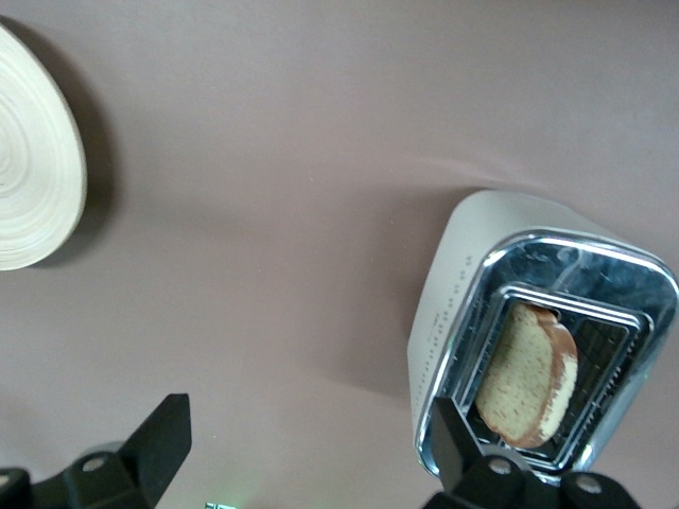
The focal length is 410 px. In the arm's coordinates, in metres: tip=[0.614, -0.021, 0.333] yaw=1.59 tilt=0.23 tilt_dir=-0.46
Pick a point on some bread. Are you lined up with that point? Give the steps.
Bread: pixel (526, 374)
Spot straight below the gripper: (361, 217)
Offset right in the image ≈ 0.134 m
Offset up in the image ≈ -0.072 m
Image right, in the arm's axes = (cos(yaw), sin(yaw)) = (cos(1.59), sin(1.59)) = (-0.019, 1.000)
Image up, in the arm's axes = (-sin(yaw), cos(yaw)) = (-1.000, -0.019)
Move = offset right × image right + offset up × image up = 0.134 × (-0.019, 1.000) + (-0.072) × (-1.000, -0.019) = (0.069, 0.135) m
New position = tip + move = (0.614, -0.021) + (0.069, 0.135) = (0.683, 0.114) m
Distance to move = √(0.069² + 0.135²) = 0.152 m
Lined up (within 0.02 m)? 0.152 ≥ 0.02, so no
